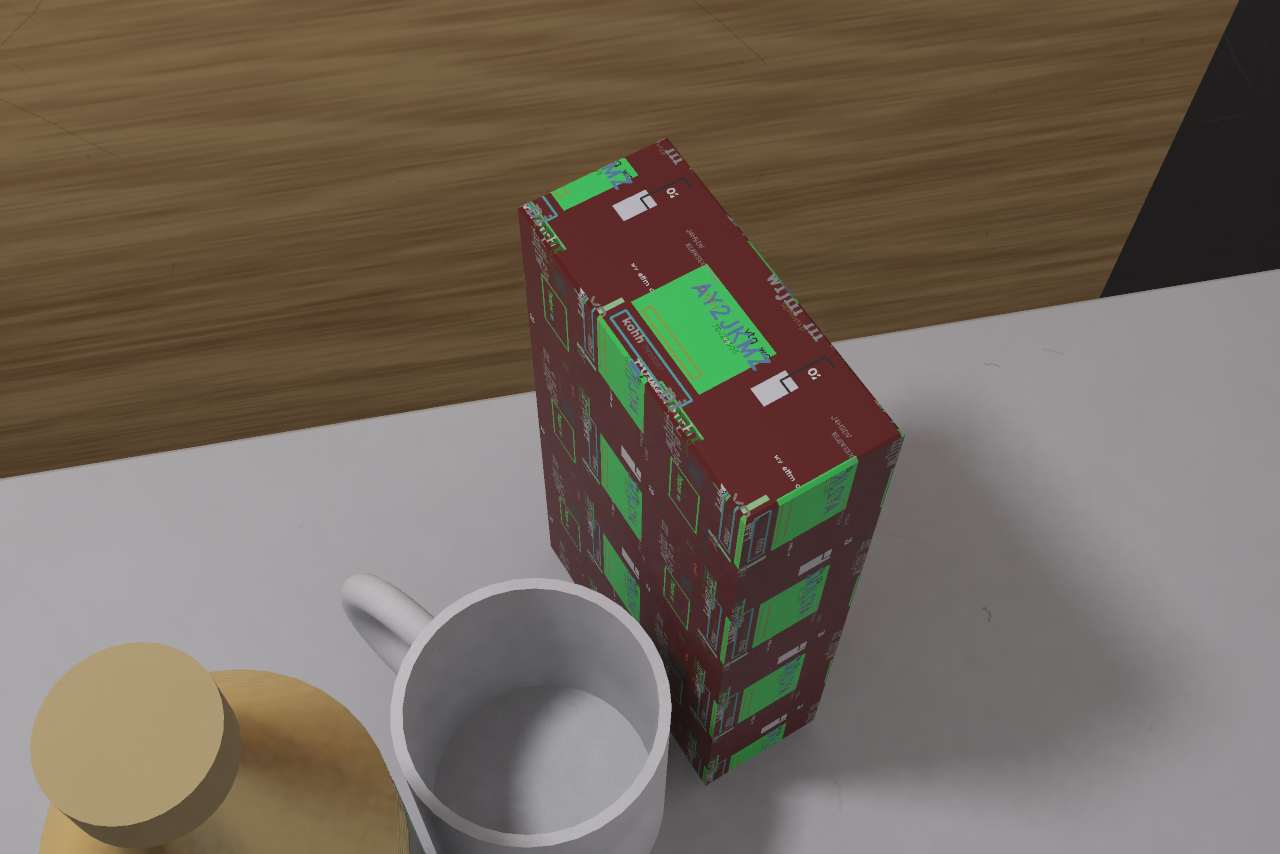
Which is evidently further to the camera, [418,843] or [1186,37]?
[1186,37]

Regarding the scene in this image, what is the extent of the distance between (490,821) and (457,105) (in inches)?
12.49

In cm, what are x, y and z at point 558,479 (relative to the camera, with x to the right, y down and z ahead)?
(-2.3, 1.5, 43.0)

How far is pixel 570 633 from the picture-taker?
42.2cm

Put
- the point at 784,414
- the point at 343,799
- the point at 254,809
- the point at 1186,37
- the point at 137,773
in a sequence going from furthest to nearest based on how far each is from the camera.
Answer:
the point at 1186,37 > the point at 784,414 > the point at 343,799 > the point at 254,809 > the point at 137,773

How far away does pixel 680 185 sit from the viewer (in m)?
0.34

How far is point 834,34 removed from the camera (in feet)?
2.12

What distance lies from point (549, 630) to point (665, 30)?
0.30 m

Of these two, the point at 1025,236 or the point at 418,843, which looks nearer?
the point at 418,843

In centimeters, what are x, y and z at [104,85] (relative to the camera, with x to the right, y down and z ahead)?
(-20.5, -13.1, 59.2)

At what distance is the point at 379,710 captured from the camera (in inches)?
18.13

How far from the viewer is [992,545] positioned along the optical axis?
0.49m

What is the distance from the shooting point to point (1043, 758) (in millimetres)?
455

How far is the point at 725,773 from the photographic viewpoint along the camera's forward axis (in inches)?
17.75

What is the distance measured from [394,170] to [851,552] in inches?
14.87

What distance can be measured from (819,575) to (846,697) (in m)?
0.12

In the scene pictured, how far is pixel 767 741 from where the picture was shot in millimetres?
449
